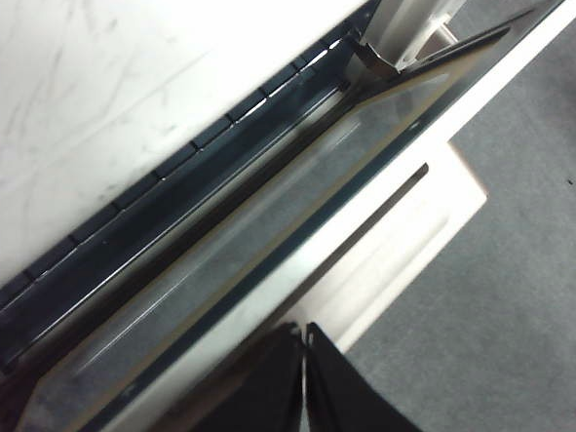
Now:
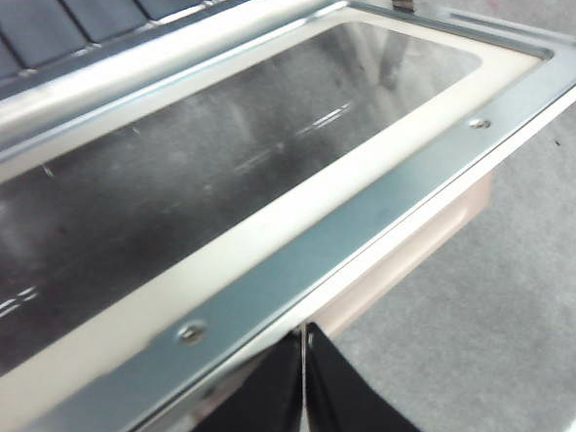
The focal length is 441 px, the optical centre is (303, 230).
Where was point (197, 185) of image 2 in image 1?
hidden
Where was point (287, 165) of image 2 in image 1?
hidden
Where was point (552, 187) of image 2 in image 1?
[564, 230]
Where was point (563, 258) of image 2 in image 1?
[575, 298]
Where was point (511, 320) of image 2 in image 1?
[528, 362]
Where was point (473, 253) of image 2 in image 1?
[493, 307]
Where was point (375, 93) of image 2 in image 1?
hidden
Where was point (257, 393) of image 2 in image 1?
on the gripper
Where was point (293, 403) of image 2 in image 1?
on the gripper
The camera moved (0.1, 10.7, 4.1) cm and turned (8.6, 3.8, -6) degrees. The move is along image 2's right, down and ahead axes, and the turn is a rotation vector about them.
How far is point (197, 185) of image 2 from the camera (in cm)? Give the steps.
In image 1: hidden, so can't triangulate
Depth by eye ≈ 22.0 cm
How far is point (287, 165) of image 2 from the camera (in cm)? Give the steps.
In image 1: hidden, so can't triangulate
Depth by eye ≈ 22.1 cm
